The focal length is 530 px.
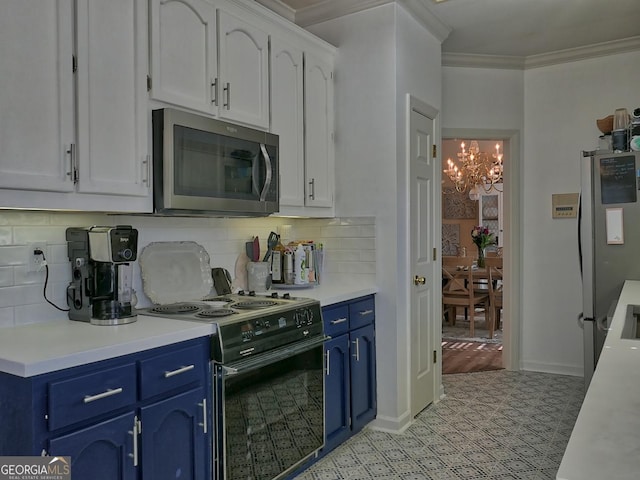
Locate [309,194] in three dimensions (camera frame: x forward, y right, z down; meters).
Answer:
(3.18, -0.06, -0.27)

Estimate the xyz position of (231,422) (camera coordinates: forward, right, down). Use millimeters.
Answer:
(2088, -352, 725)

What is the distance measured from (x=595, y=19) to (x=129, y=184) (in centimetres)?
339

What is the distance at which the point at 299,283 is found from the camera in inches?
126

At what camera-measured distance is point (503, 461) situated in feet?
9.15

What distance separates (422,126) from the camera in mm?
3516

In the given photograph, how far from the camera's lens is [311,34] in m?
3.18

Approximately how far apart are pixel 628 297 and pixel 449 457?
4.06ft

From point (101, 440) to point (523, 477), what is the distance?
2022 mm

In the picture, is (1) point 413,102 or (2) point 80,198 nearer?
(2) point 80,198

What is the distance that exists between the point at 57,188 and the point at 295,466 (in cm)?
163

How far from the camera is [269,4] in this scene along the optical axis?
3340mm

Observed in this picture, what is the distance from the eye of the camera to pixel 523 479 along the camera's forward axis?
2.58m

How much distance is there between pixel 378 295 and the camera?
329 cm

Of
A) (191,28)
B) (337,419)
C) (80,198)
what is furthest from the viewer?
(337,419)

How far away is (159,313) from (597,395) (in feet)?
5.75

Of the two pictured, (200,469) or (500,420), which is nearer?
(200,469)

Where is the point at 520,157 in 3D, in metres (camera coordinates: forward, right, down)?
(4.54, 1.73, -0.71)

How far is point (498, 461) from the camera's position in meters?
2.79

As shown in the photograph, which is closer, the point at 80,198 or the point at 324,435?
the point at 80,198

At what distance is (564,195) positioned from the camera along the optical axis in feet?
14.4

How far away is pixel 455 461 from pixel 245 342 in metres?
1.43

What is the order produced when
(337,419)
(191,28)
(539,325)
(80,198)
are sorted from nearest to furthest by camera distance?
(80,198), (191,28), (337,419), (539,325)
